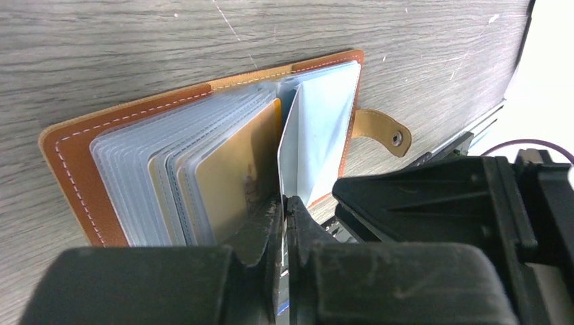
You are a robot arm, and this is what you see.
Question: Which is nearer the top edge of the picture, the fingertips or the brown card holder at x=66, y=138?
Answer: the brown card holder at x=66, y=138

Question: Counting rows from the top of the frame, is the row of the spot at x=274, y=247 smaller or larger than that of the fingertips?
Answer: larger

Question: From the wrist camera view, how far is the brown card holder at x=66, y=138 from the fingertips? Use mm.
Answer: 93 millimetres

